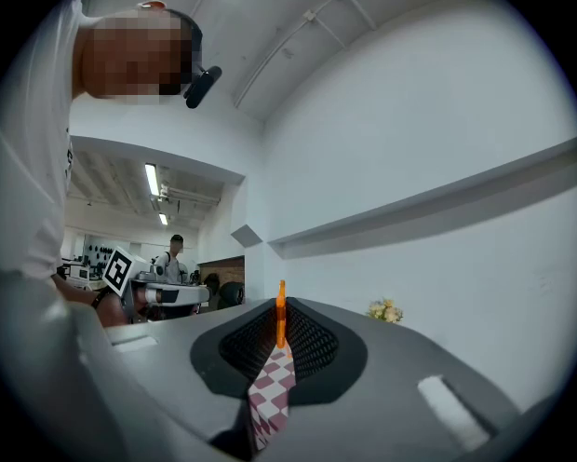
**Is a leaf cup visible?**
No

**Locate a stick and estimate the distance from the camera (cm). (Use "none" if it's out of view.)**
column 280, row 315, 10 cm

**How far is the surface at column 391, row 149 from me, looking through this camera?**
Seen from the camera, the surface at column 391, row 149 lies at a depth of 50 cm.

